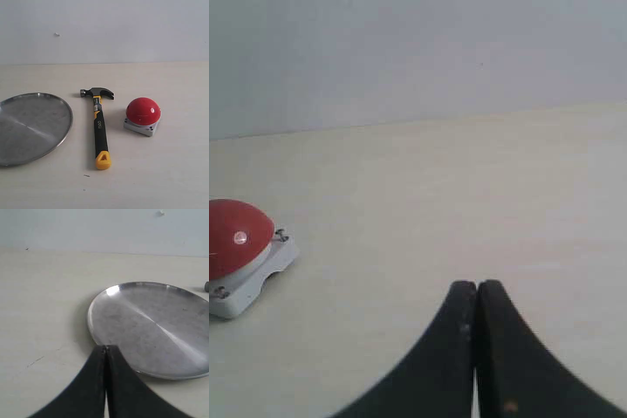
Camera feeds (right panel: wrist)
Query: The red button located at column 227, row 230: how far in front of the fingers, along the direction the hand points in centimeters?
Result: 21.1
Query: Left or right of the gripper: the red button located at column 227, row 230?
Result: left
